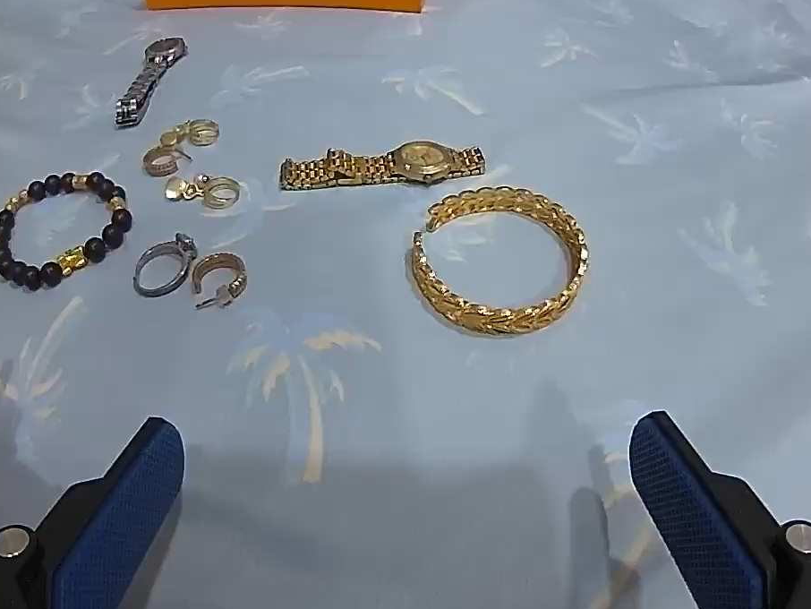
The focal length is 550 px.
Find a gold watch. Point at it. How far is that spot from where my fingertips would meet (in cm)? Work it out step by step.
Where the fingertips would meet: pixel (412, 422), depth ≈ 12.9 cm
Gold watch: pixel (422, 162), depth ≈ 20.5 cm
Ahead = object depth − fingertip depth = 20.5 − 12.9 = 7.6 cm
Right of the fingertips ≈ 0.4 cm
Down from the fingertips ≈ -7.7 cm
Distance = √(ahead² + right² + down²) = √(7.6² + 0.4² + (-7.7)²) = 10.8 cm
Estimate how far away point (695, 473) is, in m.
0.084
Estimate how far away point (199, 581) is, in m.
0.108
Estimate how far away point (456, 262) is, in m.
0.178
